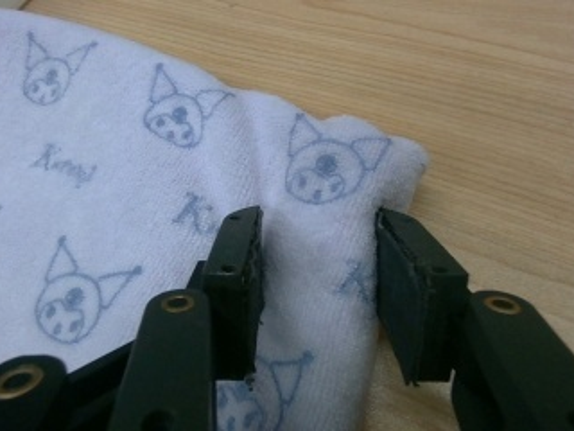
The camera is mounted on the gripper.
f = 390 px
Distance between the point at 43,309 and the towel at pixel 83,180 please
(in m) The distance is about 0.031 m.
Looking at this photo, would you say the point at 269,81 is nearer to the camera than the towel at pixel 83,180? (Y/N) N
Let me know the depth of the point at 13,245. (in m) Around 0.091 m.
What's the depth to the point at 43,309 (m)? It's about 0.083 m away.
